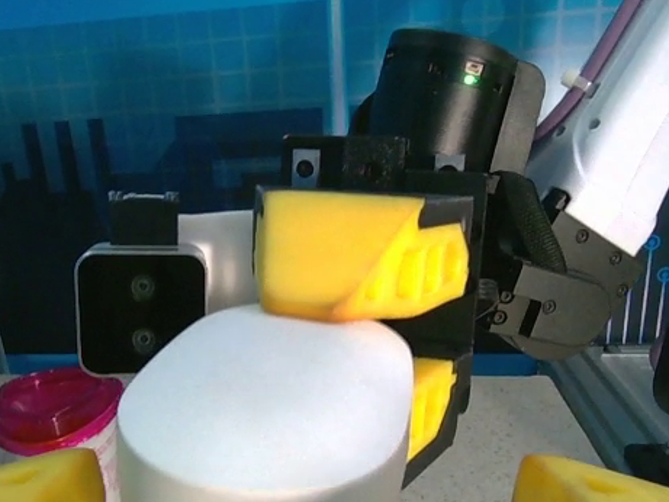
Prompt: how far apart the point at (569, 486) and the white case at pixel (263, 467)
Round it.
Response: 0.04 meters

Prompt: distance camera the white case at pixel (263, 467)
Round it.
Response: 0.07 meters

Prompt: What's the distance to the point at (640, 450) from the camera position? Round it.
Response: 0.47 meters

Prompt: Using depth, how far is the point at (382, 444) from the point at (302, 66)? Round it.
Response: 0.61 meters

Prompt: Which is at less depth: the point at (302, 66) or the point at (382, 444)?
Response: the point at (382, 444)

